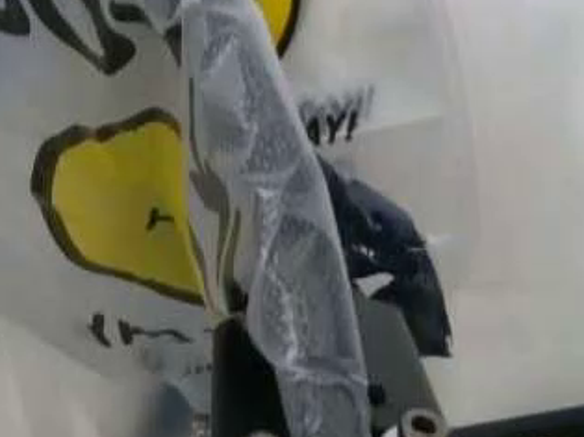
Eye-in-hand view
Say the depth of the surface at (39, 126). No need to be exact.
Answer: About 0.14 m.
Which has the larger distance to the camera, the surface at (89, 143) or the surface at (340, 49)?
Answer: The surface at (340, 49).
Checking: how far is the surface at (10, 186) from the surface at (475, 28)? No need to be exact.
Answer: About 0.31 m.
If I drew a straight line from the surface at (340, 49) to the surface at (39, 126), how long would it be? No need to be exact.
Answer: About 0.26 m.
